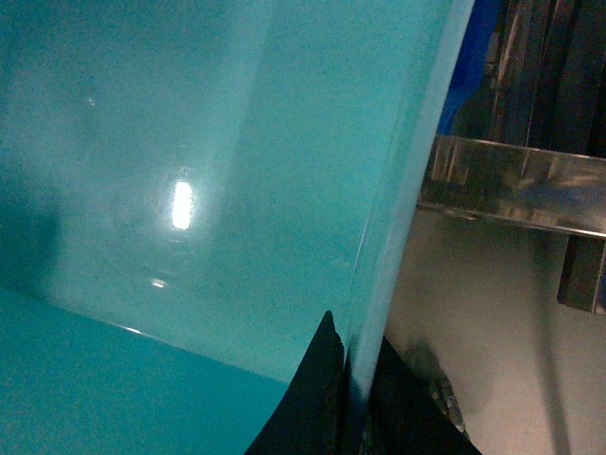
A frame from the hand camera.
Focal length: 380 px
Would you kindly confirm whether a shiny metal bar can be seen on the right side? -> Yes, it can.
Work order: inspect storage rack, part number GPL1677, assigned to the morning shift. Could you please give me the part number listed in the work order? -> GPL1677
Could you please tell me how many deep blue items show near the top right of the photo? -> There is one deep blue item there.
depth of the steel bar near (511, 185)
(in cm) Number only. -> 18.7
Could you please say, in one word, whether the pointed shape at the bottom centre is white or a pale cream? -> Black
